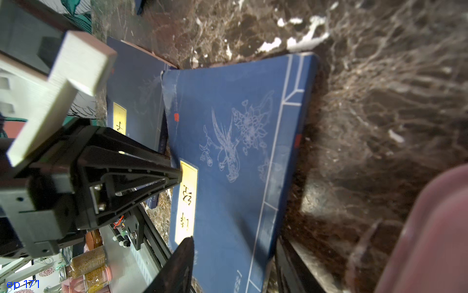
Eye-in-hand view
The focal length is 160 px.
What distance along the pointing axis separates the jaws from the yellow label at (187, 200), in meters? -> 0.063
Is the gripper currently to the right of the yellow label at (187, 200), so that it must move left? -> yes
